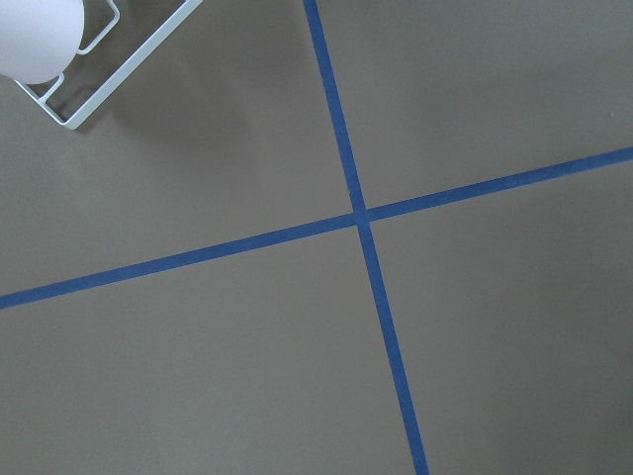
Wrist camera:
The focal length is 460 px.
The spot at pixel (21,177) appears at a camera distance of 36.4 cm.
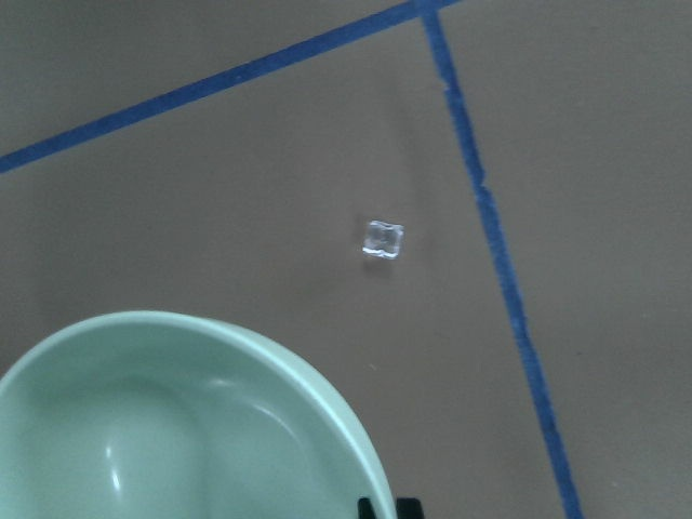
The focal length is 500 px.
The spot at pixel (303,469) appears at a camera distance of 18.9 cm.
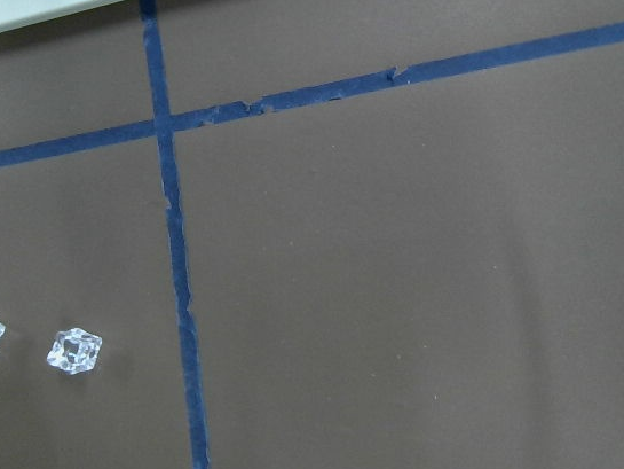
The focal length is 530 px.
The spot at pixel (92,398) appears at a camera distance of 29.3 cm.
